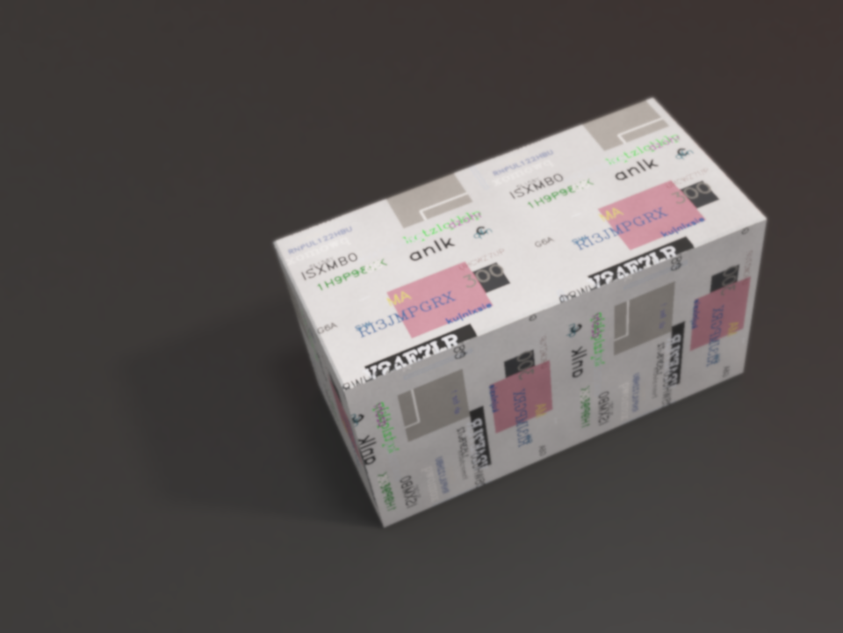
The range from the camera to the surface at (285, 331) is 41 centimetres.
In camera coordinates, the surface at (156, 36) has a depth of 54 centimetres.
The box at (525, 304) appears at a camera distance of 31 centimetres.
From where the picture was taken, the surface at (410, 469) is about 33 centimetres away.
